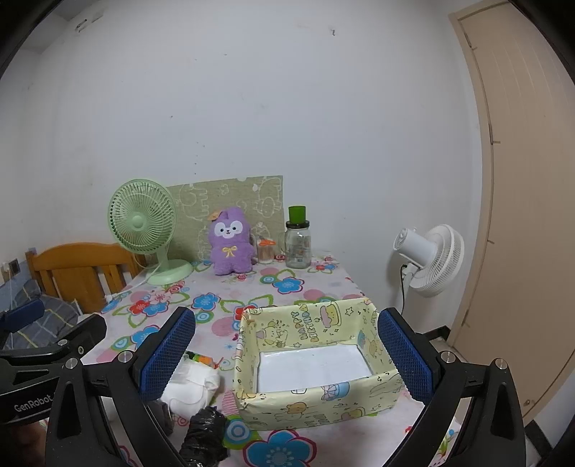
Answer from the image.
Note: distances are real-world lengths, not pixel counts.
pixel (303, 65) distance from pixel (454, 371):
89 centimeters.
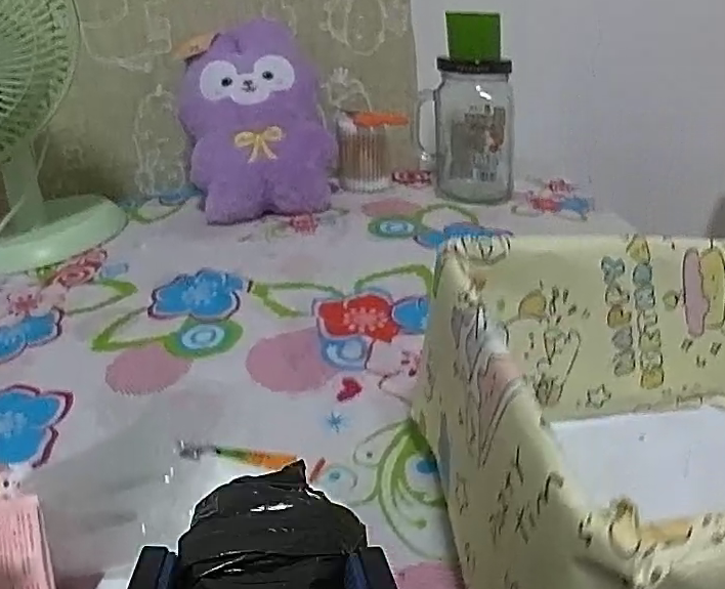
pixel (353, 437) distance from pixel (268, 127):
36 centimeters.
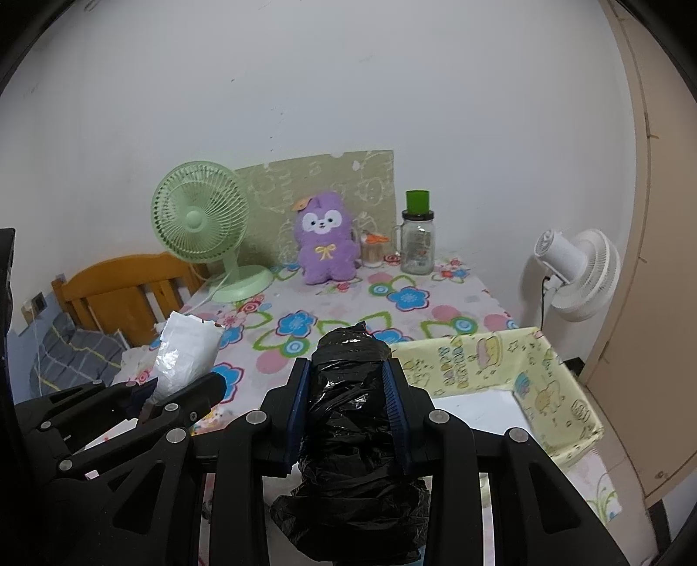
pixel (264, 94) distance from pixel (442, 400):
73 centimeters.
